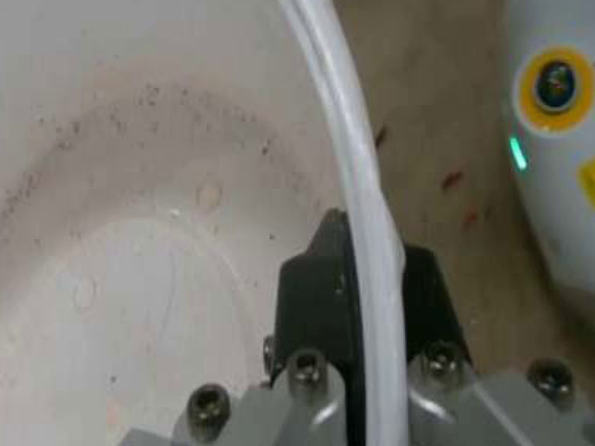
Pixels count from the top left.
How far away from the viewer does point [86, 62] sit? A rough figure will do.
19 centimeters.
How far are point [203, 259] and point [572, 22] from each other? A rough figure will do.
60 centimeters.
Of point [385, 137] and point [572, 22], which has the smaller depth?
Point [572, 22].
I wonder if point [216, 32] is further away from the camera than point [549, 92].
Nope.
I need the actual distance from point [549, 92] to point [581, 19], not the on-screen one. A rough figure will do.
8 centimeters.
